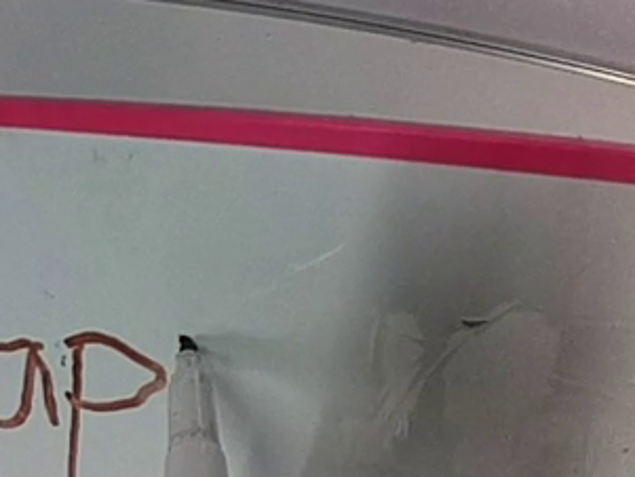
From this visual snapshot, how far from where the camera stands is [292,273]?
0.137 metres

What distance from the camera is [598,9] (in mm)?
510

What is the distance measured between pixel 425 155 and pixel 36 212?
80 millimetres

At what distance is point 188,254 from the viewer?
14.0 centimetres

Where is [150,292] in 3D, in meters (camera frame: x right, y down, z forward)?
(-0.034, 0.011, 0.145)

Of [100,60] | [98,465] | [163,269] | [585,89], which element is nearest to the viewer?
[163,269]

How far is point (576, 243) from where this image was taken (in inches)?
4.88

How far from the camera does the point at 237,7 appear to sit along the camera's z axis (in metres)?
0.628

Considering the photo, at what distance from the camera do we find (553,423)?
138 millimetres

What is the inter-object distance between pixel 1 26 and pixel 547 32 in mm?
487

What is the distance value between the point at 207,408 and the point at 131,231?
40mm

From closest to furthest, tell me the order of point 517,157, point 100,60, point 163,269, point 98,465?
1. point 517,157
2. point 163,269
3. point 98,465
4. point 100,60

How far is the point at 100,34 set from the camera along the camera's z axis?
0.587 meters

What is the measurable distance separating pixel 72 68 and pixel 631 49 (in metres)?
0.451

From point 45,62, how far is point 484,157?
535 mm

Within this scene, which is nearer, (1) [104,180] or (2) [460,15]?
(1) [104,180]

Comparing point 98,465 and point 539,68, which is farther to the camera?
point 539,68

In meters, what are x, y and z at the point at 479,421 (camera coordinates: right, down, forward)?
(0.033, 0.036, 0.141)

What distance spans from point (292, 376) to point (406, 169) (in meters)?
0.049

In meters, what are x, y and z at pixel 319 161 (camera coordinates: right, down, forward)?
(0.000, -0.014, 0.128)

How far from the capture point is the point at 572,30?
536 mm

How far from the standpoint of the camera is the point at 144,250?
141mm

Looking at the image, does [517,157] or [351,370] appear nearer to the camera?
[517,157]
